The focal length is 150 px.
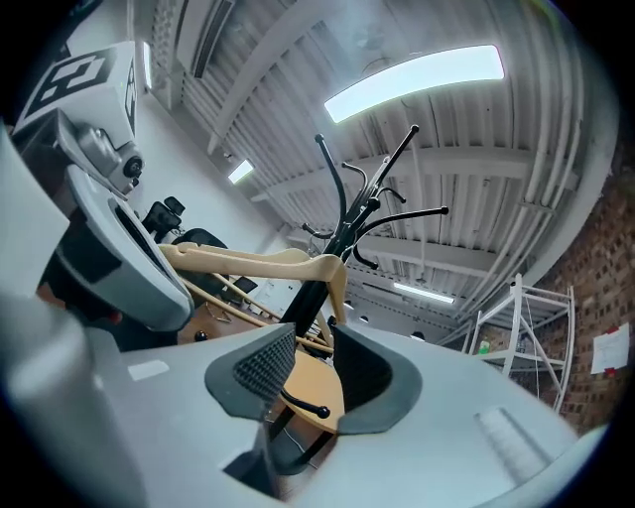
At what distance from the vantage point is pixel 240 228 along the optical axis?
3.781m

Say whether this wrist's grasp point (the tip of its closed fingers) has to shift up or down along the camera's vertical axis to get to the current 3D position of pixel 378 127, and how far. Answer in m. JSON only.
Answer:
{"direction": "up", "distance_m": 1.361}

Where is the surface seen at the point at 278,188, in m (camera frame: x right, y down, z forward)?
(-0.806, -1.290, 2.919)

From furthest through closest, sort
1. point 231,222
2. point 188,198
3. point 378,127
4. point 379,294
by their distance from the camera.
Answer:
point 379,294 → point 231,222 → point 188,198 → point 378,127

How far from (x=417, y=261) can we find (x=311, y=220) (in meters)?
2.610

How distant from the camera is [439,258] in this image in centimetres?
194.2

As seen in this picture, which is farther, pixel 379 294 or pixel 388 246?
pixel 379 294

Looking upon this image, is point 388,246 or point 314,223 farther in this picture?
point 314,223

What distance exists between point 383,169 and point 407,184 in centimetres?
163.9

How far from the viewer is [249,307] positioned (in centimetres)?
410.4

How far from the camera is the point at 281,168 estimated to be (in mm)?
2668

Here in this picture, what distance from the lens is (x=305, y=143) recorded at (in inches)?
75.59

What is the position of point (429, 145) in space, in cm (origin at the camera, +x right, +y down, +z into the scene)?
(113.8, -106.4, 111.3)

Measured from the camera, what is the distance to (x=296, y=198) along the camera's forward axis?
3.313m

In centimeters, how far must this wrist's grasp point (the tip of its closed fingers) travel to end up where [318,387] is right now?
107.5

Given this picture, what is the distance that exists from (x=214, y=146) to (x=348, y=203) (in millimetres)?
3084

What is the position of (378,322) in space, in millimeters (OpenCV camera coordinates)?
(2140, 2547, 4677)

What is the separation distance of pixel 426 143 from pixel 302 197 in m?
2.507

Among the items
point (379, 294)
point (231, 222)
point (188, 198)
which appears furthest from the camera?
point (379, 294)

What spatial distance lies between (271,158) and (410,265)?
12.009 ft

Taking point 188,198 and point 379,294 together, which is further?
point 379,294

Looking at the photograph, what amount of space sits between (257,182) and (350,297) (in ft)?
16.906

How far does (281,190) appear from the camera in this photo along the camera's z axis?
2.794 m

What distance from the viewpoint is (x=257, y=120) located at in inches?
73.28

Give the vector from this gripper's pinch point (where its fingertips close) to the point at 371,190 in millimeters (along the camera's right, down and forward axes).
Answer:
(147, -205, 250)

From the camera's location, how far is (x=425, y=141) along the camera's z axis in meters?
1.107

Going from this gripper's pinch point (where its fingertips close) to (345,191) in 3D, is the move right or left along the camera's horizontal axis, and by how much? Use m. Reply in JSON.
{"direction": "right", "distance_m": 0.480}
